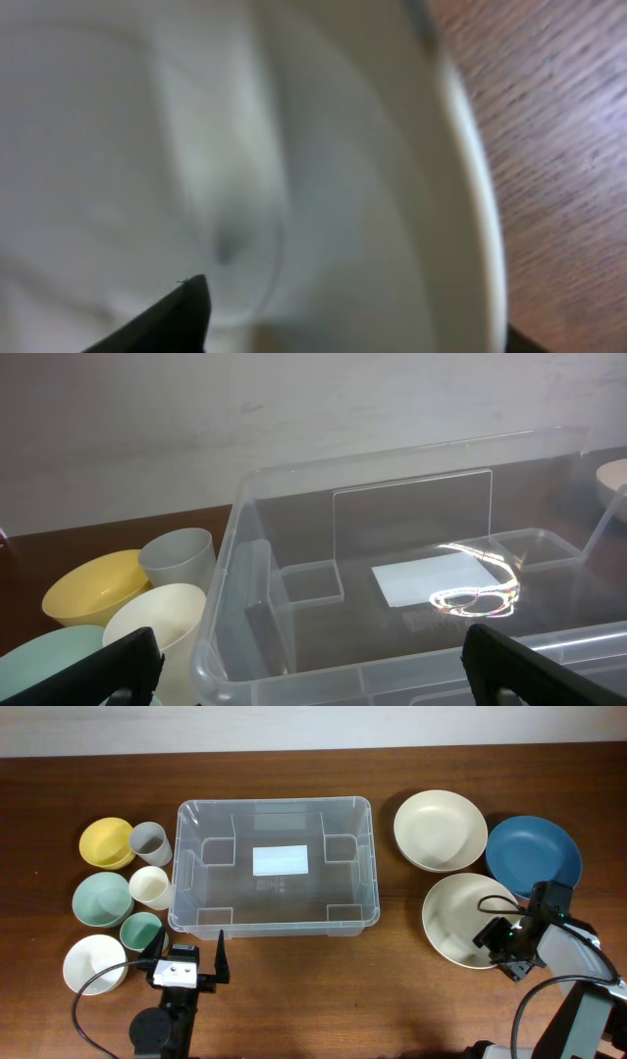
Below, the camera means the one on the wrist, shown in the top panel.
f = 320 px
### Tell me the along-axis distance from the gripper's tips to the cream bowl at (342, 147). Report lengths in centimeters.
0.9 cm more.

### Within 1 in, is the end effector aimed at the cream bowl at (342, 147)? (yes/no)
No

